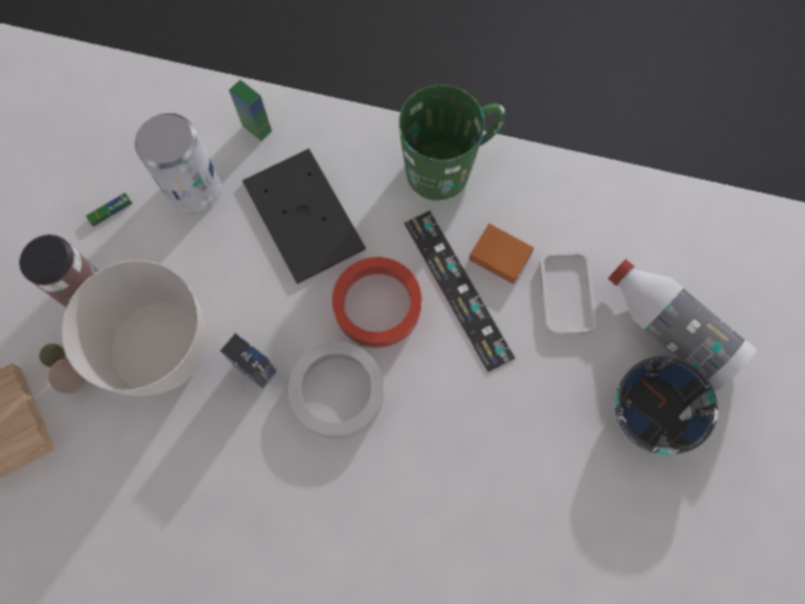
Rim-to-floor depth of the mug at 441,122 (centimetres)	11.0
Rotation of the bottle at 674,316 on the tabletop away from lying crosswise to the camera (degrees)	45
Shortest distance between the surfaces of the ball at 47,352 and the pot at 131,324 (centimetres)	4.5
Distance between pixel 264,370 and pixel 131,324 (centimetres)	17.3
